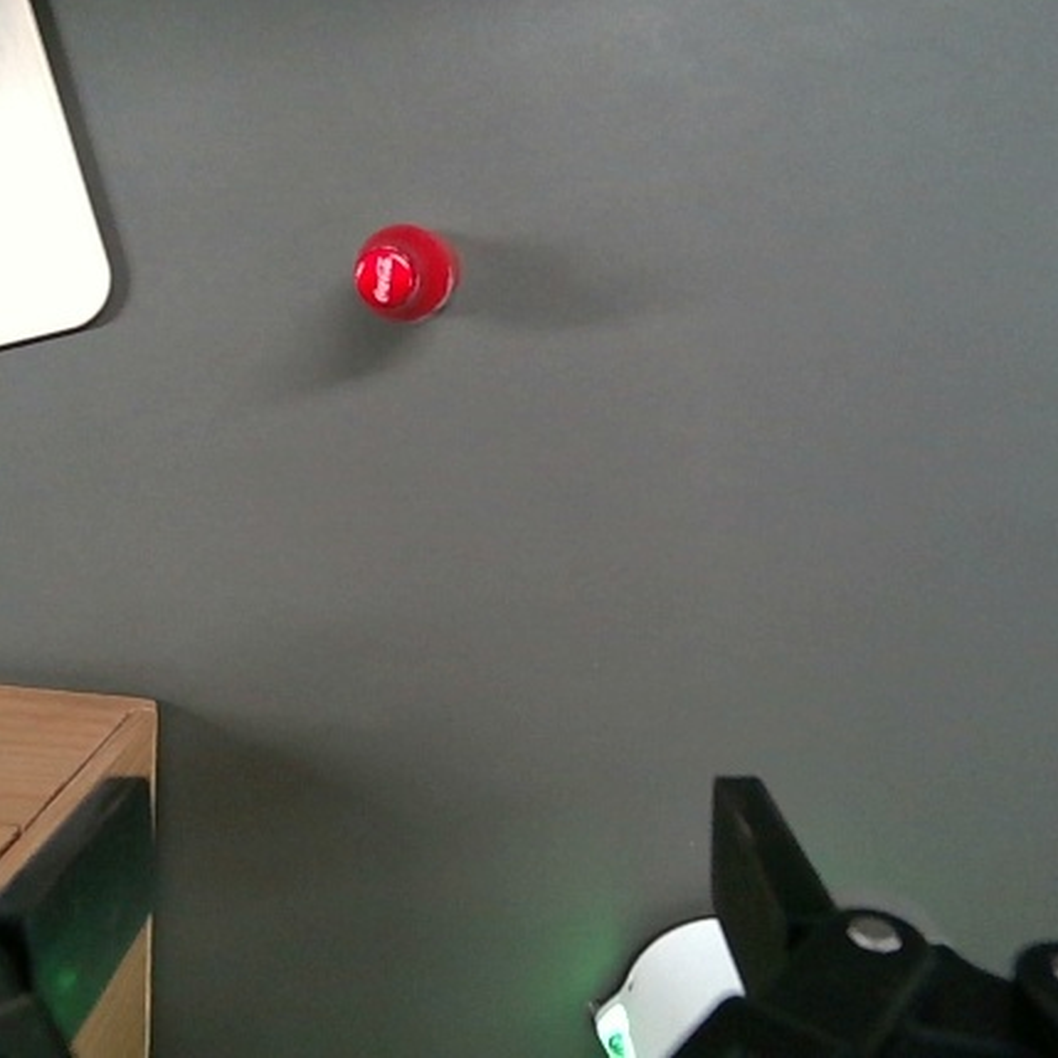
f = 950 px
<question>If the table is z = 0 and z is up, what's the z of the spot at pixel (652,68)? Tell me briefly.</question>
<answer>It's 0.000 meters up.</answer>
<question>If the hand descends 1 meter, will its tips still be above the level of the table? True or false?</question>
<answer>false</answer>
